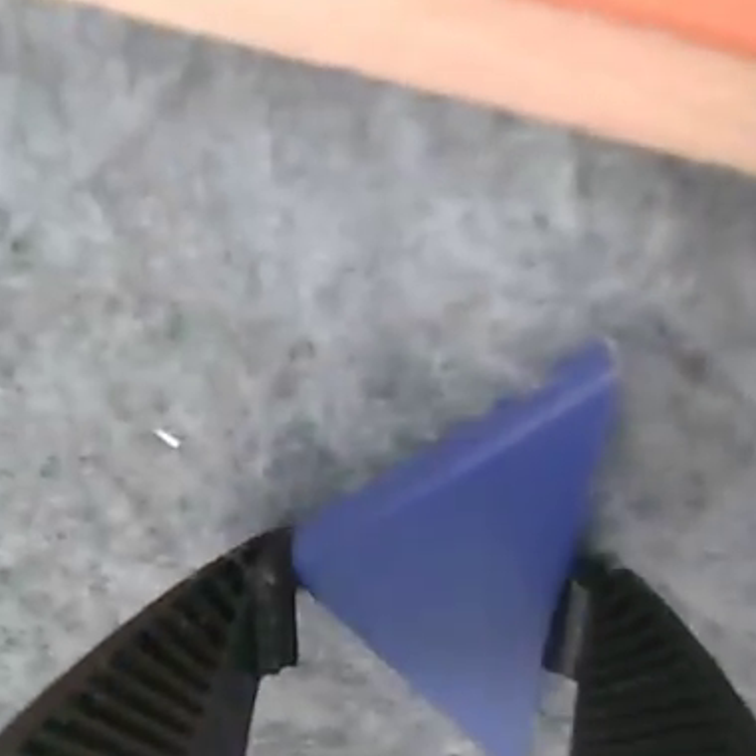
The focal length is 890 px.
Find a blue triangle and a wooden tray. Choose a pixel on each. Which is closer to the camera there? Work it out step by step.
Blue triangle: pixel (468, 536), depth ≈ 10.8 cm
Wooden tray: pixel (321, 32), depth ≈ 7.7 cm
Compare the depths: 7.7 < 10.8
Closer: wooden tray
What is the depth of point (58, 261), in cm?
9.7
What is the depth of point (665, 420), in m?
0.106
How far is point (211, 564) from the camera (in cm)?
11.3
